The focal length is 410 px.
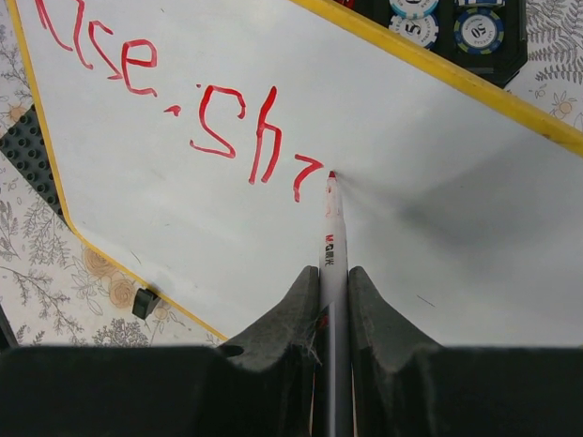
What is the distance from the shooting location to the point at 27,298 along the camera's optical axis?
42.1 cm

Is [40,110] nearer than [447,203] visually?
No

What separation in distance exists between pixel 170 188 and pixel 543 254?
210 mm

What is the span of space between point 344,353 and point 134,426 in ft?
0.255

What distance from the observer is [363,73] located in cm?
15.6

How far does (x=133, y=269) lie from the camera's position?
1.186ft

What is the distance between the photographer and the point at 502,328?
0.188 meters

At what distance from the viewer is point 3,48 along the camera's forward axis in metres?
0.454

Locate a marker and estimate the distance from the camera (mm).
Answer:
(332,234), 149 mm

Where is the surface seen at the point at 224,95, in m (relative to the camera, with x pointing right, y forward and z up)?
(-0.031, 0.198, 0.059)

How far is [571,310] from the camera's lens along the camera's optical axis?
162 millimetres

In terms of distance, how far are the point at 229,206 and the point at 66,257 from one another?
0.839 feet

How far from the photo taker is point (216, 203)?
24.7cm

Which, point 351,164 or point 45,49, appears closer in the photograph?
point 351,164

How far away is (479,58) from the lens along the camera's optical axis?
12.10 inches

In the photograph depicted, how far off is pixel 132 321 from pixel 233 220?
0.209 metres

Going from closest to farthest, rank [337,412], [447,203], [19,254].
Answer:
[337,412], [447,203], [19,254]

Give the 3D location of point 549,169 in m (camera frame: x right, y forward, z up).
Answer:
(0.093, 0.137, 0.018)
